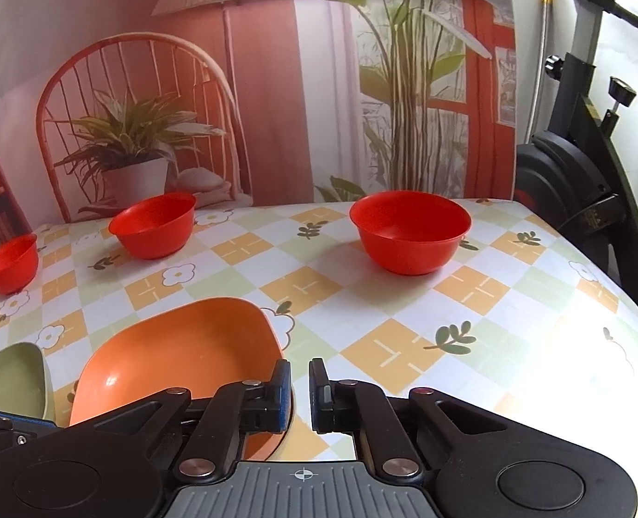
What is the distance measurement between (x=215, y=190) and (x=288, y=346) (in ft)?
1.463

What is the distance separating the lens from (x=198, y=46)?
464 millimetres

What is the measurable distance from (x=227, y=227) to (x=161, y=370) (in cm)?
26.8

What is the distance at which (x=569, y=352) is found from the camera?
0.225m

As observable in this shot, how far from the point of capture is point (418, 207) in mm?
370

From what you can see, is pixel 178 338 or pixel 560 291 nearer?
pixel 178 338

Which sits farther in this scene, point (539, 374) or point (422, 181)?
point (422, 181)

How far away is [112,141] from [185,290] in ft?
1.349

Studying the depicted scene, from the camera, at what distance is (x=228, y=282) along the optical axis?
0.340m

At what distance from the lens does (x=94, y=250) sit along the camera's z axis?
1.434 ft

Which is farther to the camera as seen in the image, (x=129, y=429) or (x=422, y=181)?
(x=422, y=181)

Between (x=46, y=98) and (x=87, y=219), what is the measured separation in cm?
28.8

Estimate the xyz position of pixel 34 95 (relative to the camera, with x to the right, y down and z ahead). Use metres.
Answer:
(-0.529, -0.328, 0.435)

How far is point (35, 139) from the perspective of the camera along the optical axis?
0.489 metres

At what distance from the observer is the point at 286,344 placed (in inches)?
10.48

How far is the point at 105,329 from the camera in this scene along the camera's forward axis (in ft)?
0.952

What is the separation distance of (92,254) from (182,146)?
25.7 centimetres

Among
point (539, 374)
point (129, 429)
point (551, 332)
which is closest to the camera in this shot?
point (129, 429)

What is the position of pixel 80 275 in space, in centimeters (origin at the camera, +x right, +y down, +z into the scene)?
(-31.5, 1.6, 38.2)

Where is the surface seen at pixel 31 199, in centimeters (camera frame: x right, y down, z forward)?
(-63.2, -14.9, 56.7)

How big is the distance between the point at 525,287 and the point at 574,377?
0.371ft

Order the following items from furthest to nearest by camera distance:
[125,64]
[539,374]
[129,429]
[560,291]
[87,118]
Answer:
1. [87,118]
2. [125,64]
3. [560,291]
4. [539,374]
5. [129,429]

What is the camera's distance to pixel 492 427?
0.220ft
